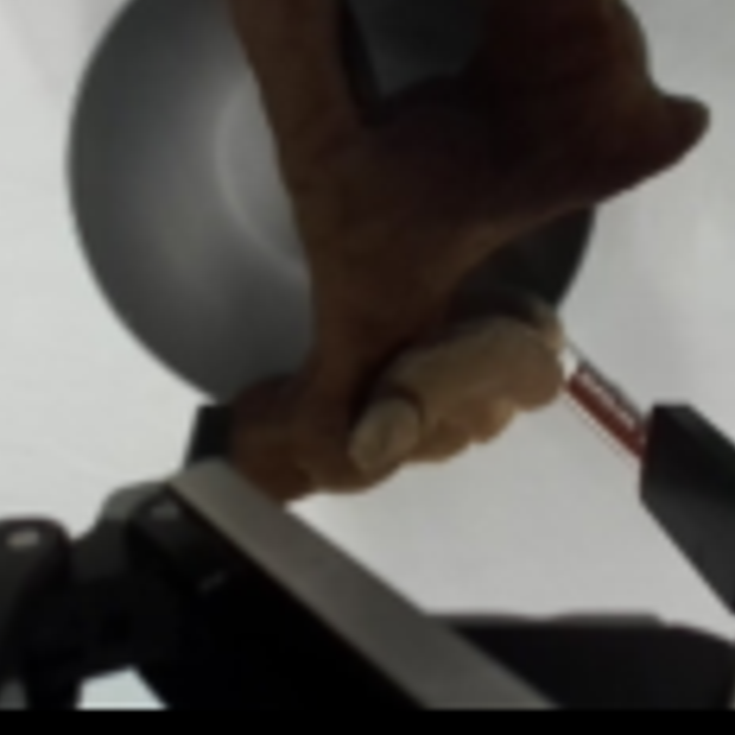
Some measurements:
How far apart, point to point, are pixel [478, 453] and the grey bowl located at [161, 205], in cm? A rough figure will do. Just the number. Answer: 18
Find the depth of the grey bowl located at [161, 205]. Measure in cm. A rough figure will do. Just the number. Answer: 28
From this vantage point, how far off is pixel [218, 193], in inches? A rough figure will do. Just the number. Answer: 12
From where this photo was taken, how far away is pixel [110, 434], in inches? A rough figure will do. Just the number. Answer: 14
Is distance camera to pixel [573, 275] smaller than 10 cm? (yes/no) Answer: No
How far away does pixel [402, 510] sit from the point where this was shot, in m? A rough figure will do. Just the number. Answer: 0.38
